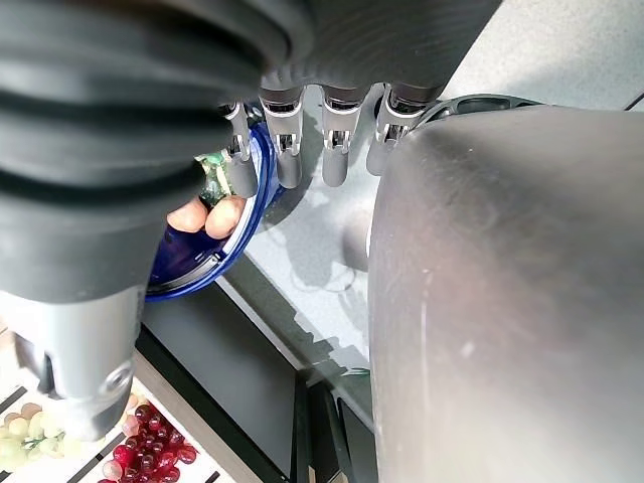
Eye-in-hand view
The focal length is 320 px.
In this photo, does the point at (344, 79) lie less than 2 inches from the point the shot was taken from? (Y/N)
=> N
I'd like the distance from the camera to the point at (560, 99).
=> 23.3 inches
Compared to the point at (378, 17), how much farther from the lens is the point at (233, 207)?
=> 15.1 inches
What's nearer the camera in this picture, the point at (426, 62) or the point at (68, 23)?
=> The point at (68, 23)
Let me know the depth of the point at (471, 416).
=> 2.8 inches
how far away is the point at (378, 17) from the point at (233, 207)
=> 15.8 inches
